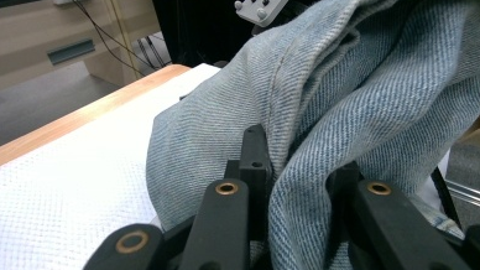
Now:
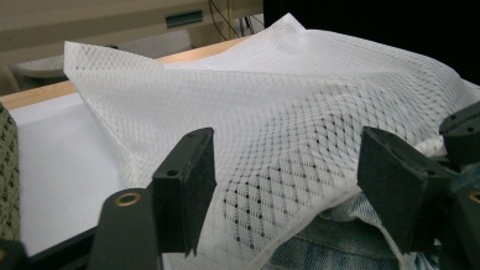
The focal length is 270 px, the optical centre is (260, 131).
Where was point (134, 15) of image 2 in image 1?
[4, 58]
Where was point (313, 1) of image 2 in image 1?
[208, 14]
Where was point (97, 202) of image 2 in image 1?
out of view
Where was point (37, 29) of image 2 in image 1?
out of view
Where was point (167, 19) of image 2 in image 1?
[51, 55]
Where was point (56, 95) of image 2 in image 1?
out of view
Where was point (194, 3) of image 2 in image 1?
[80, 33]
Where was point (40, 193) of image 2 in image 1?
out of view
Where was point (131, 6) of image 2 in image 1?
out of view
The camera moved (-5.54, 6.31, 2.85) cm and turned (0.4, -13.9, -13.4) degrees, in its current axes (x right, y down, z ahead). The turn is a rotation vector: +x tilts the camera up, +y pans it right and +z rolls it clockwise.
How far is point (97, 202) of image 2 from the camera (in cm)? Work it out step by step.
In image 1: out of view, so can't triangulate
Depth by eye ≈ 23.1 cm
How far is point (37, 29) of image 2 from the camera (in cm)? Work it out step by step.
In image 1: out of view, so can't triangulate
Depth by eye ≈ 110.1 cm
